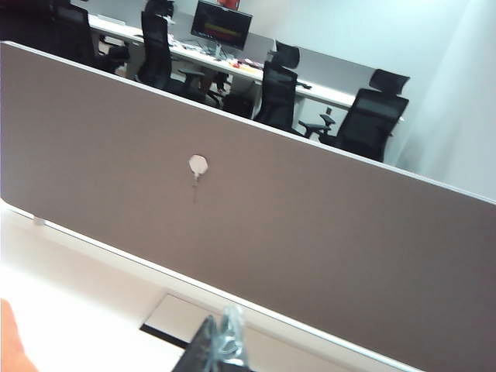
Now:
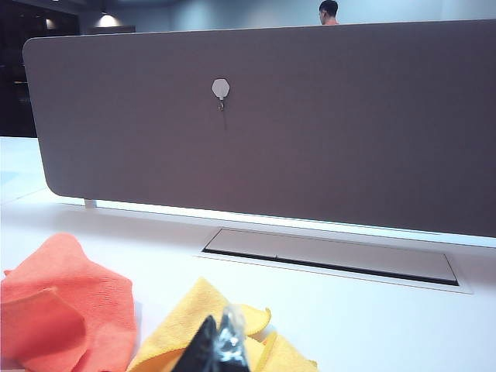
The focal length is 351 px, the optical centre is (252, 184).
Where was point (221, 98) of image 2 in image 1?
[196, 174]
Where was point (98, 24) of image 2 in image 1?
out of view
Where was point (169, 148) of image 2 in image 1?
[132, 199]
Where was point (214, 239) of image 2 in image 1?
[157, 308]
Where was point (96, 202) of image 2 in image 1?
[45, 222]
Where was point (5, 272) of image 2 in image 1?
out of view
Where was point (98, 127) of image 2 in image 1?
[61, 154]
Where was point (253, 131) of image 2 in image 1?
[220, 214]
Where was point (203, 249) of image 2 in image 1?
[142, 325]
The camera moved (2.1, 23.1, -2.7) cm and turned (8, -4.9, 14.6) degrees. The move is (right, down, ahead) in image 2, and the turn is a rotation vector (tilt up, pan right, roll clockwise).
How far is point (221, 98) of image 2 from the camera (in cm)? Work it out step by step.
In image 1: (196, 174)
Lens distortion: small
With the camera's turn undone = (196, 174) rotated by (-8, 4.9, -14.6) degrees = (231, 233)
Disparity in y = 233 − 98 = 135 px
Pixels from centre = 233 − 184 = 49 px
Depth = (focal length × move down − pixels from centre × move ahead) ÷ disparity = (351 × 23.1 − 49 × (-2.7)) ÷ 135 = (8108.1 − (-132.3)) ÷ 135 = 8240.4 ÷ 135 = 61.0 cm
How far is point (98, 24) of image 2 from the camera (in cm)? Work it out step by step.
In image 1: out of view, so can't triangulate
Depth by eye ≈ 544.1 cm
